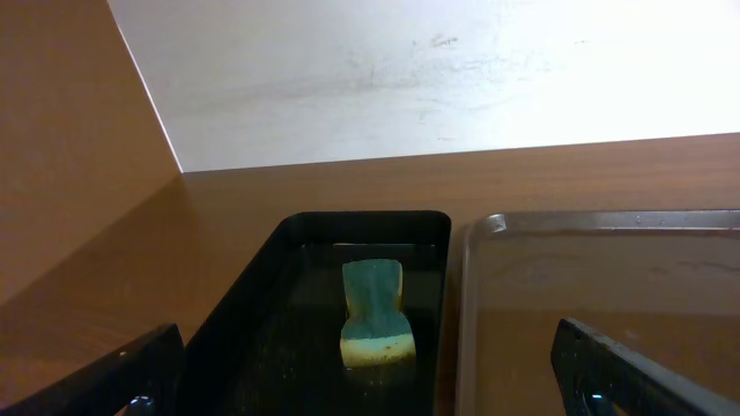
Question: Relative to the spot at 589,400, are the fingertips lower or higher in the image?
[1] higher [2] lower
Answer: 1

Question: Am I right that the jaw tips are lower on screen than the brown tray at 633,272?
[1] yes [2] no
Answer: 1

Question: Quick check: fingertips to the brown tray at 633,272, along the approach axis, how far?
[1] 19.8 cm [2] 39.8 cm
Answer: 1

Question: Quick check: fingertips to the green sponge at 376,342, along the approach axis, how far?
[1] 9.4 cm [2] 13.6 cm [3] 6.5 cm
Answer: 2

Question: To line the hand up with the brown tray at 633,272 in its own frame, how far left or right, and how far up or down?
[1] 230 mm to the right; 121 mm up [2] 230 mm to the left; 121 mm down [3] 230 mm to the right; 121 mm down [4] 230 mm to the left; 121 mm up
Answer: 3

